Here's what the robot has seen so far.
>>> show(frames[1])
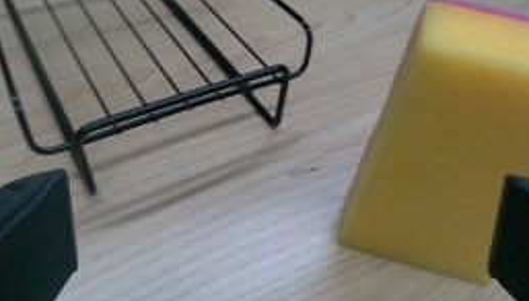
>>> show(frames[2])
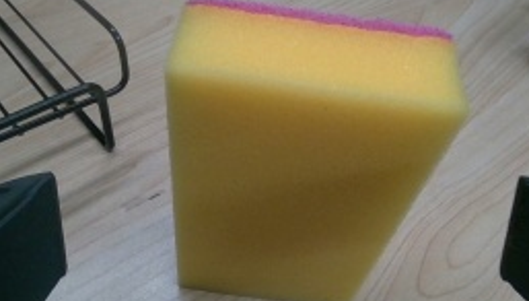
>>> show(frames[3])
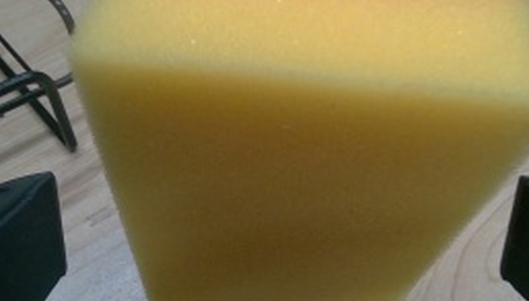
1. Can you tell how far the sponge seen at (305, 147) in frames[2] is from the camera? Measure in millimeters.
Roughly 112 mm
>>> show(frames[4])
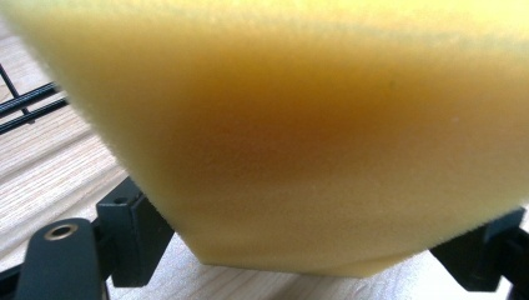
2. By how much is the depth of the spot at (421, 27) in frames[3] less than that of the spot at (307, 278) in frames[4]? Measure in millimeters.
44 mm
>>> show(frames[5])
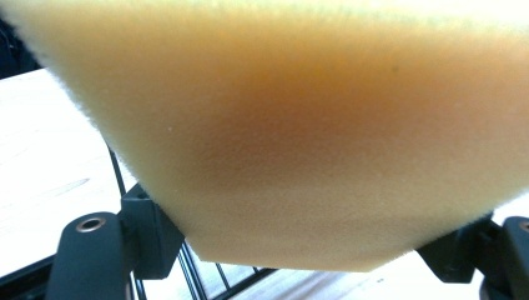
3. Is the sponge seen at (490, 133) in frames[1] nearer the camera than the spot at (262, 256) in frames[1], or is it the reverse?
The sponge seen at (490, 133) in frames[1]
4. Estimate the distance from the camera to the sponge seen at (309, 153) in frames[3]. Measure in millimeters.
Roughly 71 mm
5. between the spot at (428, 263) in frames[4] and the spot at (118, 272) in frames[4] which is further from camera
The spot at (428, 263) in frames[4]
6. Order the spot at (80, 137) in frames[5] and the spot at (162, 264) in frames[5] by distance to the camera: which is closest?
The spot at (162, 264) in frames[5]
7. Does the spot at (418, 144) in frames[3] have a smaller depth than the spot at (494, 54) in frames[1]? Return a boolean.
True
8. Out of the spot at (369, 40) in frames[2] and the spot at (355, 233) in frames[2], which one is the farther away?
The spot at (355, 233) in frames[2]
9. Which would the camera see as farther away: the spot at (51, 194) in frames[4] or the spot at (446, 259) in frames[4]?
The spot at (51, 194) in frames[4]
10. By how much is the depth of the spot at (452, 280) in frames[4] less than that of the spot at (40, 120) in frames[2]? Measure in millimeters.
63 mm
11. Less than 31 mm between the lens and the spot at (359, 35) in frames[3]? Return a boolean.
False
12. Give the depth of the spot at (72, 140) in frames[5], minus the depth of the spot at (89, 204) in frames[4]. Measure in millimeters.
122 mm
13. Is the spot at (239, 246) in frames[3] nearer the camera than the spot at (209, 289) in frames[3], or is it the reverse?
The spot at (239, 246) in frames[3]
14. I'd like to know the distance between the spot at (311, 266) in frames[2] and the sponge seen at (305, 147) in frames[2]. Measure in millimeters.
Roughly 61 mm
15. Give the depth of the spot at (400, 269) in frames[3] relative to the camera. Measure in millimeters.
Roughly 101 mm
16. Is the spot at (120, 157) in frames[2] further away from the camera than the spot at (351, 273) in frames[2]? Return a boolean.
True
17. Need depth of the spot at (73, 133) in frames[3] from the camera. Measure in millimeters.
Roughly 171 mm
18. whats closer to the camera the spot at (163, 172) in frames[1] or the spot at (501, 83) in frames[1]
The spot at (501, 83) in frames[1]
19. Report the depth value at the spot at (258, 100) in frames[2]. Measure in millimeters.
Roughly 102 mm
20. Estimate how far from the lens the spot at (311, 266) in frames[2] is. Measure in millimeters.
Roughly 156 mm
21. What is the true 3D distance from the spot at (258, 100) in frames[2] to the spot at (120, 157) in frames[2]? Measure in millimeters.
Roughly 133 mm
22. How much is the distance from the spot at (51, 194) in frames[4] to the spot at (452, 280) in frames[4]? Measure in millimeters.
Roughly 183 mm
